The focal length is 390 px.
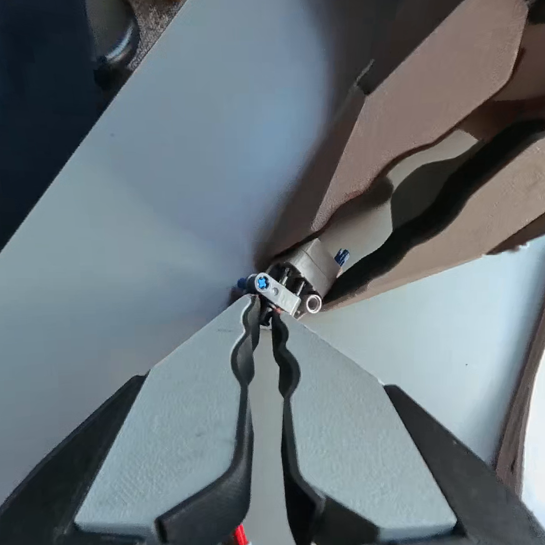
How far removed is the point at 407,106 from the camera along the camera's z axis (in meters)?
0.127

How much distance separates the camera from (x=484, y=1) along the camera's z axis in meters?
0.116

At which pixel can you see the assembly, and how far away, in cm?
[312, 264], 15.6 cm

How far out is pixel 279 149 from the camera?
184mm

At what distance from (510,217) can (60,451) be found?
0.150m

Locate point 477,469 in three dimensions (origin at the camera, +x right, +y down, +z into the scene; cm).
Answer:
(3.8, 3.8, 6.9)

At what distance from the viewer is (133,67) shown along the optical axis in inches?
39.82

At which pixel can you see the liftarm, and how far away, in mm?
(276, 291), 149 mm

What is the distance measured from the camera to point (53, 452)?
2.76 inches

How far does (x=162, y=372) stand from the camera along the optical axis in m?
0.094

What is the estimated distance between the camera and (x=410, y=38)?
0.120m

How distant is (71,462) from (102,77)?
1.047 m

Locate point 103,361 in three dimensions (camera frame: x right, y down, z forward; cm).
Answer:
(-6.4, 3.5, 14.3)

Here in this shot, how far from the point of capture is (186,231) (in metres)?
0.164
